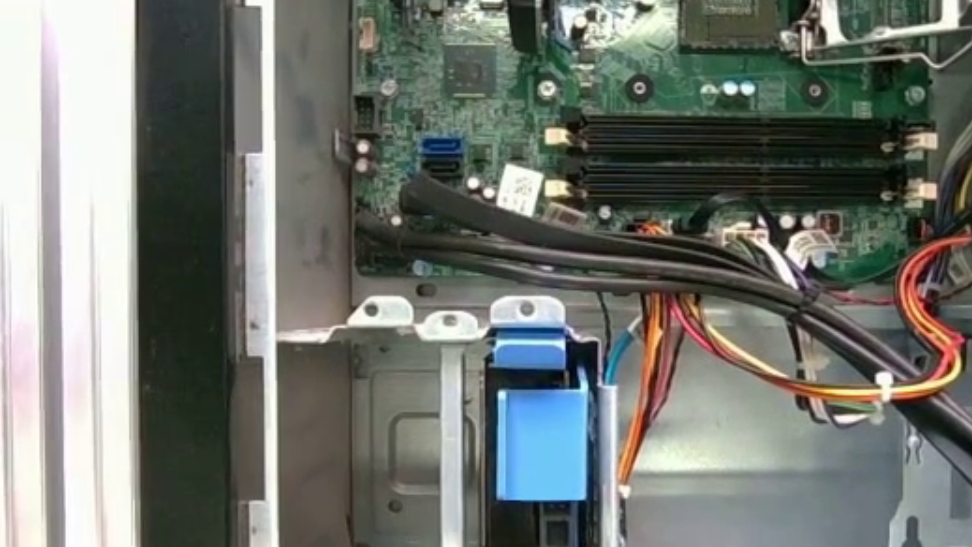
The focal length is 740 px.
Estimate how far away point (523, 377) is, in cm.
17.5
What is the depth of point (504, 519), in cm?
17.8
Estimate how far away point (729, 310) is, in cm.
33.0
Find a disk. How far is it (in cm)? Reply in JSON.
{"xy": [538, 443], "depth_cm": 17.3}
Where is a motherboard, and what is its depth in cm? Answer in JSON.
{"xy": [678, 40], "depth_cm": 31.0}
